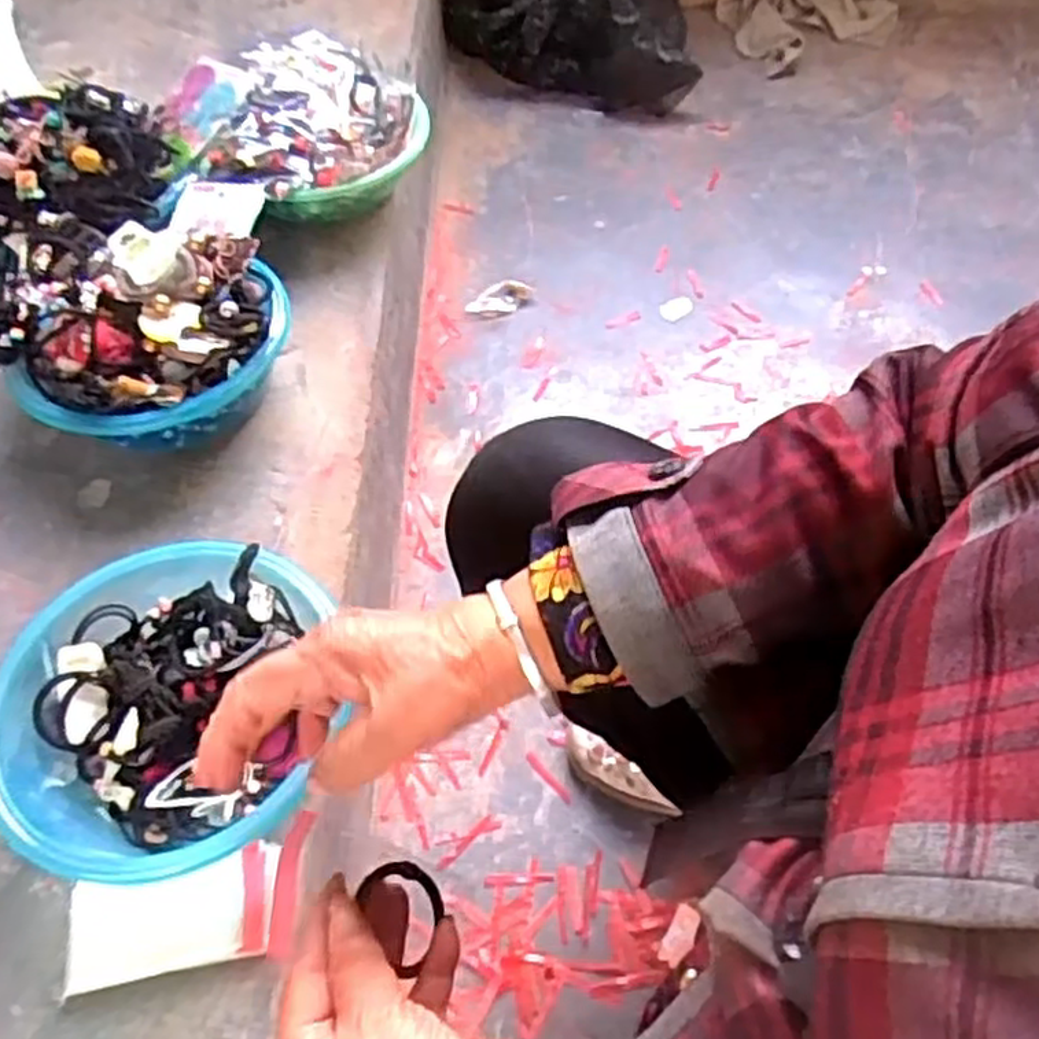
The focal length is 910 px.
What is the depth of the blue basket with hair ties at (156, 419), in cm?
77.7
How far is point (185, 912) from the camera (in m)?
0.567
